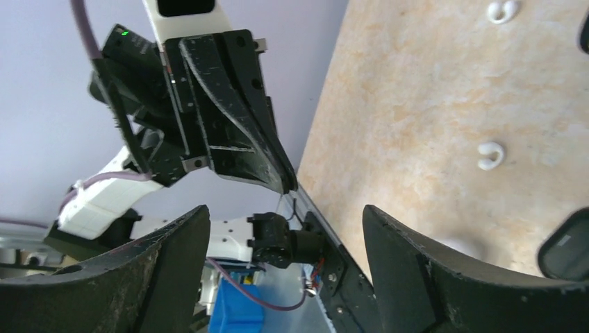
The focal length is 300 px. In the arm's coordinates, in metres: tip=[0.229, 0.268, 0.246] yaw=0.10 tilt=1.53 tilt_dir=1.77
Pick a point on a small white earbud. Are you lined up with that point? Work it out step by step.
Small white earbud: pixel (490, 148)
Spot straight below the gripper: (551, 259)
Error right in the image ≈ -0.011 m
Error up in the image ≈ 0.113 m
Image right, in the arm's axes = (cos(yaw), sin(yaw)) = (cos(0.10), sin(0.10)) = (0.995, 0.100)
Image up, in the arm's axes = (-sin(yaw), cos(yaw)) = (-0.100, 0.995)
Move = error right × image right + error up × image up = -0.011 × (0.995, 0.100) + 0.113 × (-0.100, 0.995) = (-0.022, 0.111) m
Target = tip + move = (0.229, 0.268) + (-0.022, 0.111) = (0.207, 0.379) m
Length of the move = √((-0.022)² + 0.111²) = 0.113 m
Lined up (within 0.02 m)? 0.113 ≥ 0.02, so no
